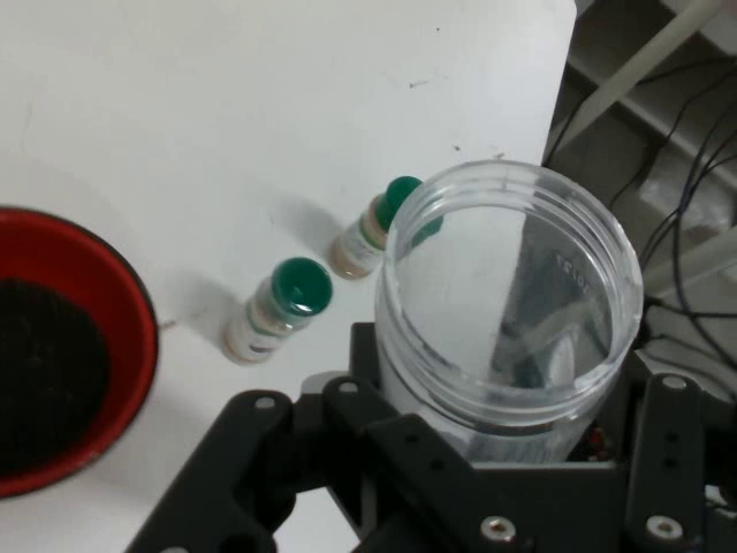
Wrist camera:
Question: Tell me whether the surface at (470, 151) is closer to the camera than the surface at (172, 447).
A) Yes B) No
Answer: B

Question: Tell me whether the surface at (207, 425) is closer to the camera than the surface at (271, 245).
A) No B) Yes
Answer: B

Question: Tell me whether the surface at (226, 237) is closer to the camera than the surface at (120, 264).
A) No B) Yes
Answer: A

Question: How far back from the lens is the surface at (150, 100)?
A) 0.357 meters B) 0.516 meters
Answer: B

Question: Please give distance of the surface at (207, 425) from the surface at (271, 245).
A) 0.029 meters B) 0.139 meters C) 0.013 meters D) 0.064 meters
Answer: B

